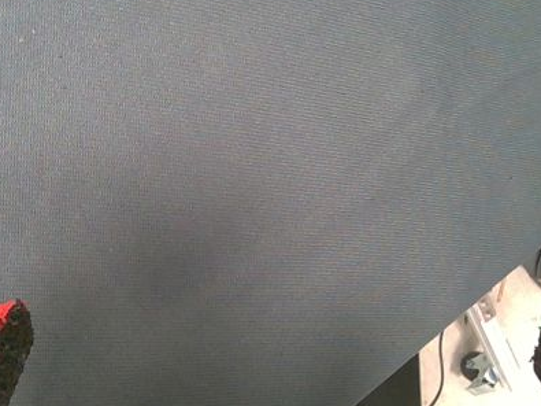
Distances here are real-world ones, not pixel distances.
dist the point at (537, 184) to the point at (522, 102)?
Approximately 1.3 inches
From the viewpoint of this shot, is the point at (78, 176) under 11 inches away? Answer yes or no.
Yes
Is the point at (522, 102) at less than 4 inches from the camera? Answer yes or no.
No
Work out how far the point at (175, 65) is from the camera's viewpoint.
Approximately 6.3 inches
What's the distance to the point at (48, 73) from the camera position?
Approximately 5.7 inches
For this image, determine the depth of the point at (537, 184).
Approximately 8.8 inches
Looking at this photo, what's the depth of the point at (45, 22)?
Approximately 5.7 inches
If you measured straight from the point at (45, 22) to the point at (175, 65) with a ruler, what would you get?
Approximately 1.5 inches
